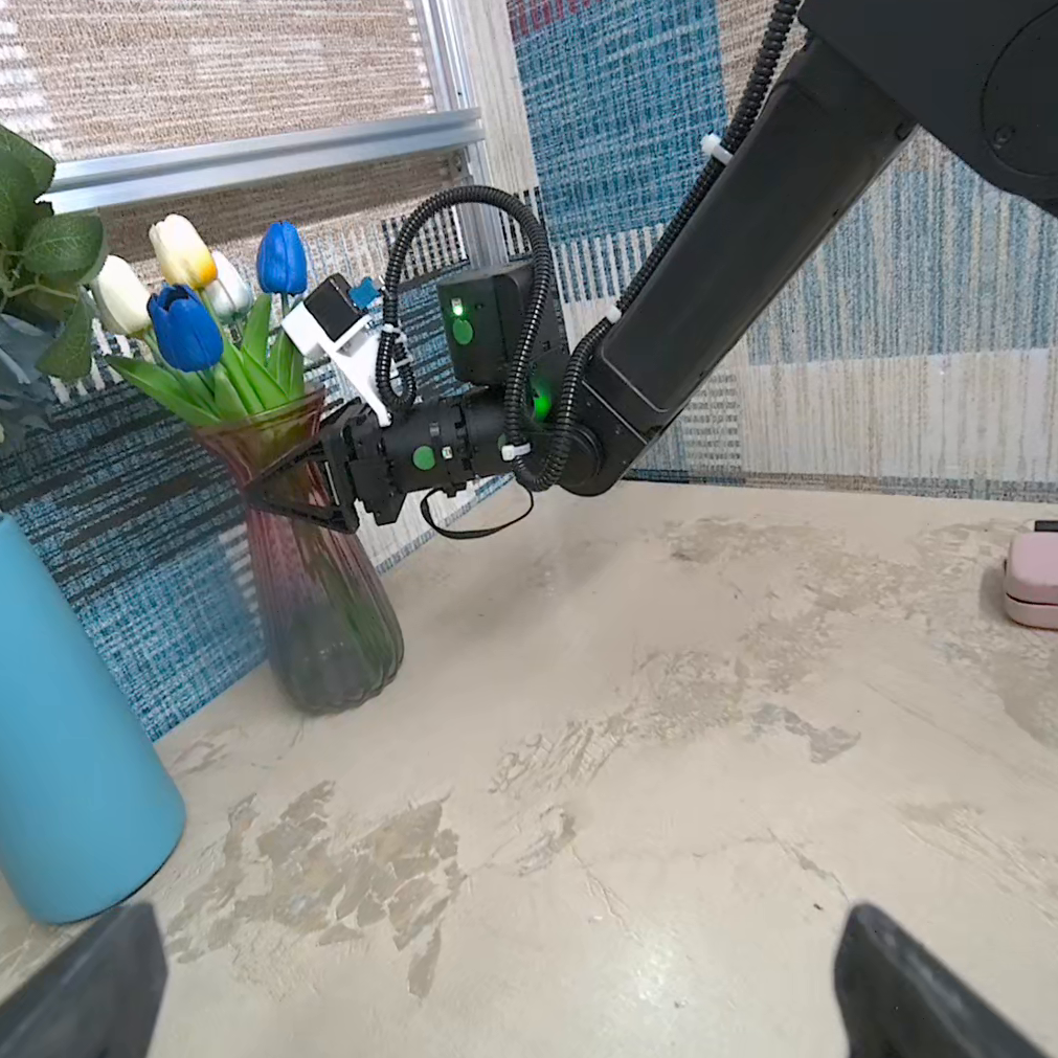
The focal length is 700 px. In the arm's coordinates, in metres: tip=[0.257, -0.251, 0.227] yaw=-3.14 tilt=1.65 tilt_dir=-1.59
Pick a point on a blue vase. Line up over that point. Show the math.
Blue vase: at (25, 718)
Going straight down, the gripper lands: below the picture
Gap right in the picture ~ -0.270 m
Gap up in the picture ~ 0.248 m
Picture right, in the arm's axes = (cos(yaw), sin(yaw)) = (cos(-3.14), sin(-3.14)) = (-1.000, -0.002)
Picture up, in the arm's axes = (-sin(yaw), cos(yaw)) = (0.002, -1.000)
Move = gap right * picture right + gap up * picture up = -0.270 * (-1.000, -0.002) + 0.248 * (0.002, -1.000) = (0.270, -0.247) m
Target = tip + move = (0.257, -0.251) + (0.270, -0.247) = (0.527, -0.498) m
Distance to move = sqrt(0.270**2 + (-0.247)**2) = 0.366 m
Lined up before the move (within 0.02 m)? 0.366 >= 0.02, so no
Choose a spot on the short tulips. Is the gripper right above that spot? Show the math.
Short tulips: at (193, 294)
Going straight down, the gripper lands: below the picture
Gap right in the picture ~ -0.163 m
Gap up in the picture ~ 0.402 m
Picture right, in the arm's axes = (cos(yaw), sin(yaw)) = (cos(-3.14), sin(-3.14)) = (-1.000, -0.002)
Picture up, in the arm's axes = (-sin(yaw), cos(yaw)) = (0.002, -1.000)
Move = gap right * picture right + gap up * picture up = -0.163 * (-1.000, -0.002) + 0.402 * (0.002, -1.000) = (0.164, -0.402) m
Target = tip + move = (0.257, -0.251) + (0.164, -0.402) = (0.421, -0.653) m
Distance to move = sqrt(0.164**2 + (-0.402)**2) = 0.434 m
Lined up (within 0.02 m)? 0.434 >= 0.02, so no
